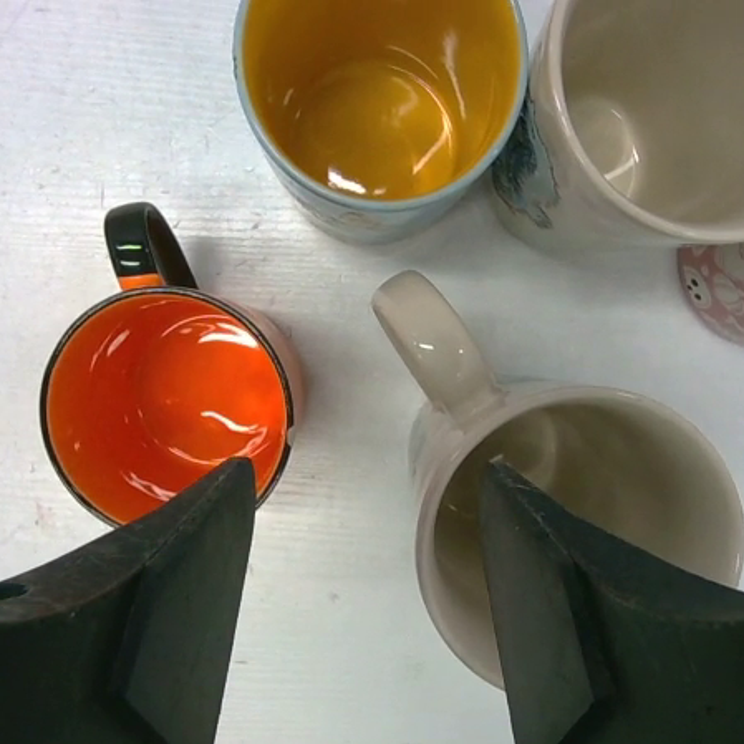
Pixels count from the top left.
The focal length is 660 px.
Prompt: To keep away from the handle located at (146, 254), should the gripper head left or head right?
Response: Right.

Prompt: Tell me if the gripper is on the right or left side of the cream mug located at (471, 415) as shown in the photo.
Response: Left.

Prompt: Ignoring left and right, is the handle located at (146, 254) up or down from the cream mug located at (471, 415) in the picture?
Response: Up.

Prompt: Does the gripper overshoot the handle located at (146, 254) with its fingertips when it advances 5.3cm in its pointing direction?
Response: No.

